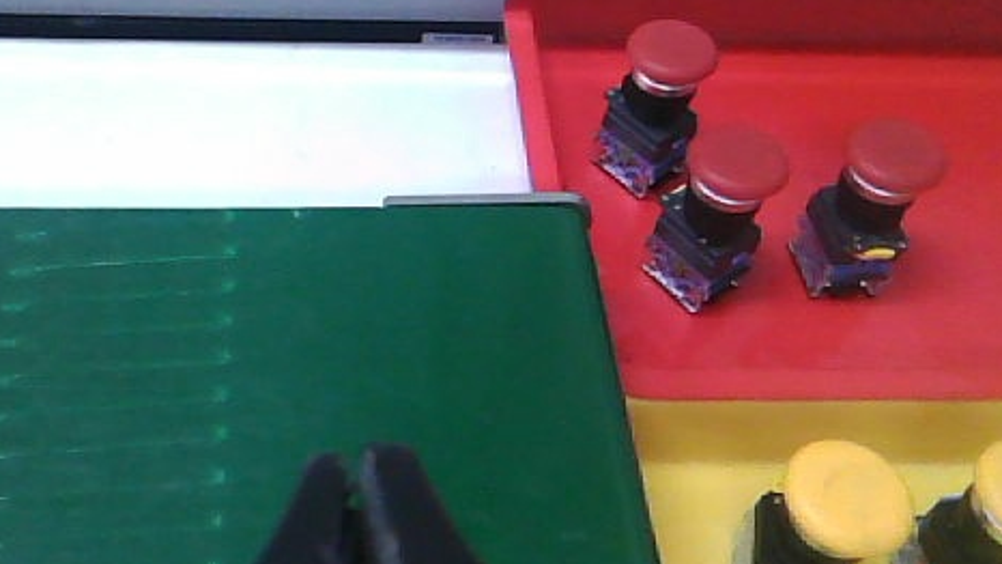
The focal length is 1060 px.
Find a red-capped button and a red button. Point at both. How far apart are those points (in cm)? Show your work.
Red-capped button: at (671, 52), depth: about 44.4 cm
Red button: at (738, 166), depth: about 40.3 cm
Offset in the image plane: about 5.2 cm
Depth offset = 44.4 - 40.3 = 4.1 cm
Distance = sqrt(offset in the image plane^2 + depth offset^2) = sqrt(5.2^2 + 4.1^2) = 6.6 cm
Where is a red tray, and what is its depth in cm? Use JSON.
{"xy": [820, 54], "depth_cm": 55.5}
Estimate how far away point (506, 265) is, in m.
0.383
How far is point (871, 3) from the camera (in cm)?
52.9
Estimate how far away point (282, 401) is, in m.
0.347
